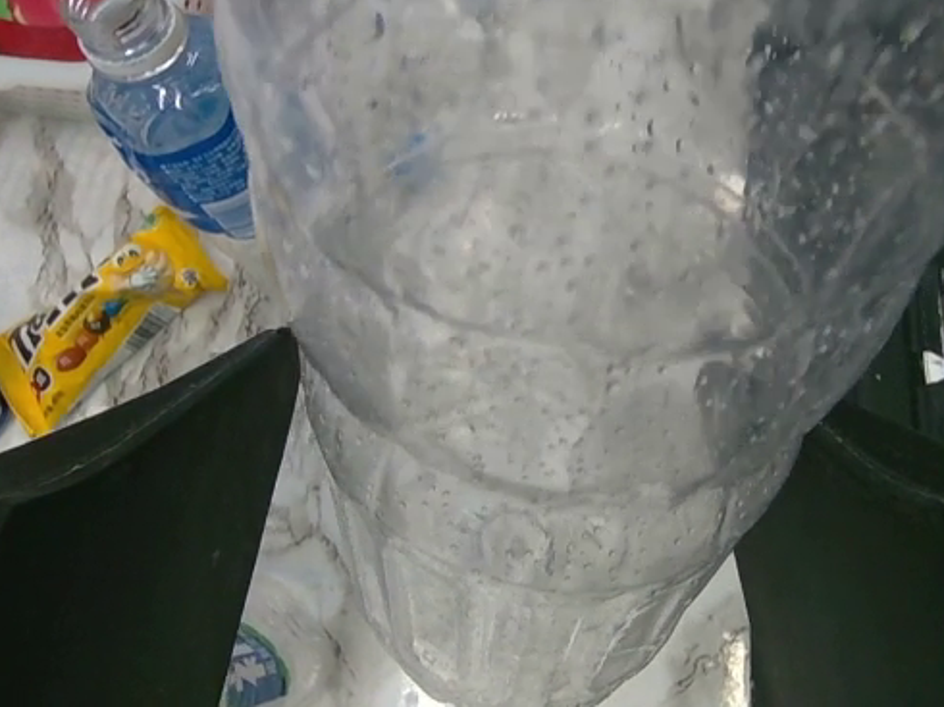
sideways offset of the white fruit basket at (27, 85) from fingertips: left: 221 millimeters
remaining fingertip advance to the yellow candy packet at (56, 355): 114 millimeters
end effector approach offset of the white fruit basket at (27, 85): 196 millimeters
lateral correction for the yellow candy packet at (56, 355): left: 223 millimeters
